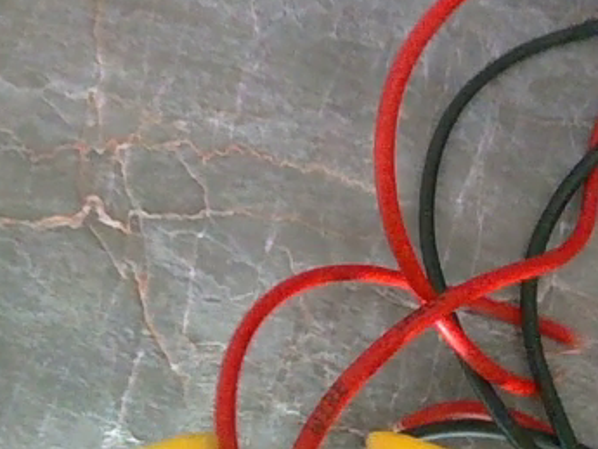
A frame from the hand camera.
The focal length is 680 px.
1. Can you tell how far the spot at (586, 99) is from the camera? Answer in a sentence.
From the lens, the spot at (586, 99) is about 5.7 in away.
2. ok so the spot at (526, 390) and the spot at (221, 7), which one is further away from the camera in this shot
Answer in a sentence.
As for the spot at (526, 390) and the spot at (221, 7), the farther away is the spot at (221, 7).
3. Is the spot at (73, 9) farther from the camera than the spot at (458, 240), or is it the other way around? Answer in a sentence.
Out of the spot at (73, 9) and the spot at (458, 240), the one further from the camera is the spot at (73, 9).
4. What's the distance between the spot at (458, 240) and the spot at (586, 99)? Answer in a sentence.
A string stretched from the spot at (458, 240) to the spot at (586, 99) would measure 1.6 in.
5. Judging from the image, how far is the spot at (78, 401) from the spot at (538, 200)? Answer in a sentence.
The 3D distance between the spot at (78, 401) and the spot at (538, 200) comes to 4.4 in.
